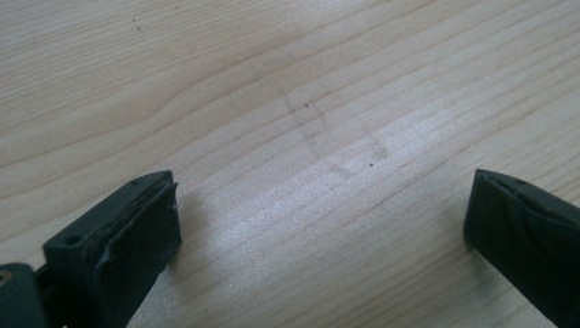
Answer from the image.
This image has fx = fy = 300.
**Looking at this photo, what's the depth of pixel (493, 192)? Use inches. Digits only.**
3.0

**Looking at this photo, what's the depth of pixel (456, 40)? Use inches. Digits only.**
5.0

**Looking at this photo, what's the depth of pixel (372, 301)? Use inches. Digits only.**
3.6

